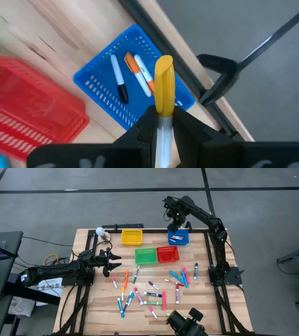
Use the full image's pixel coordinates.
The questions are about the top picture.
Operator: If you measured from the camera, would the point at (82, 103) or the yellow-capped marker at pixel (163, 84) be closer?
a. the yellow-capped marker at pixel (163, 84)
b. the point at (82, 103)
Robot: a
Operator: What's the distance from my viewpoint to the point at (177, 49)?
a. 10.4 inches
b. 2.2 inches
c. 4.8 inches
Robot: a
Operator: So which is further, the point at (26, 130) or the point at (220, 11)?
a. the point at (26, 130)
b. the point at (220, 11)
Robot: b
